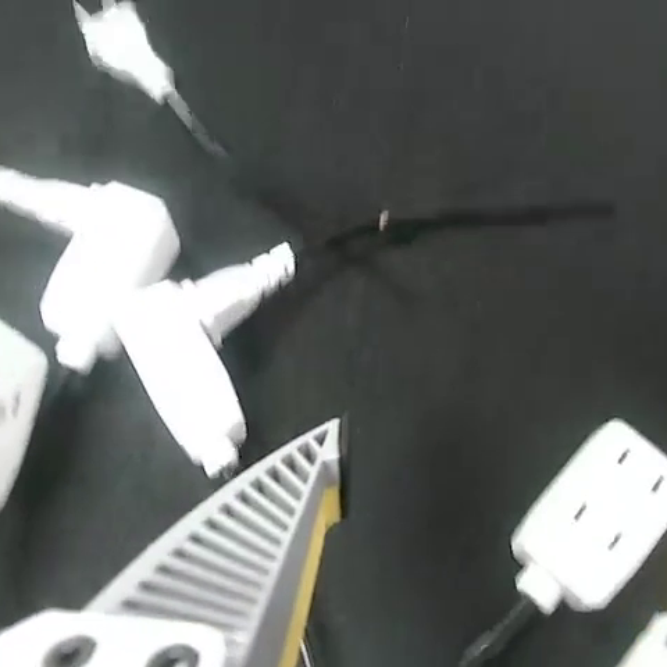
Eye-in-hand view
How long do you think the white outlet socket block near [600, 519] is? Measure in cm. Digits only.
6.1
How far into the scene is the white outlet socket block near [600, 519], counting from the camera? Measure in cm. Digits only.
17.6
